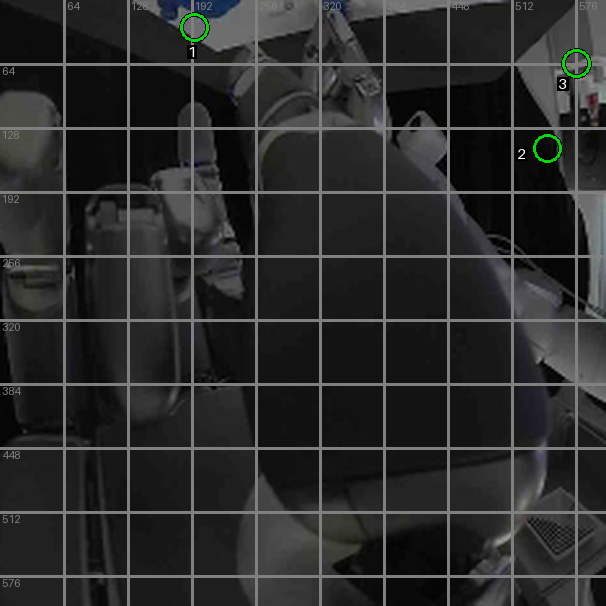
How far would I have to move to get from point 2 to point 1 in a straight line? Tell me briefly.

Straight line: 173.9 cm.

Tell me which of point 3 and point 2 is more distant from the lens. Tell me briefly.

Point 2 sits farther back.

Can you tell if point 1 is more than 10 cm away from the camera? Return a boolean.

true

